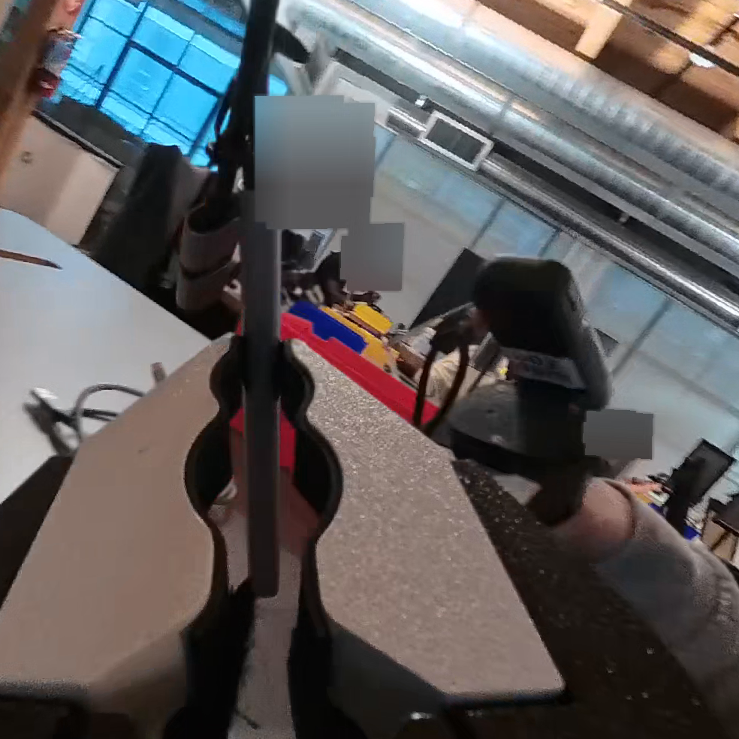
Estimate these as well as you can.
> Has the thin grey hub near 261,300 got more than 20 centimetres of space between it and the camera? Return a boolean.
False
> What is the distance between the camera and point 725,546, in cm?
331.7
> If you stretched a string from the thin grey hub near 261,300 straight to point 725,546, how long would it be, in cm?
374.1
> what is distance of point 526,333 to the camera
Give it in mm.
318
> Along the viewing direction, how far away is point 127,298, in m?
0.728
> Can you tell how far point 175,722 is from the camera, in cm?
17.8
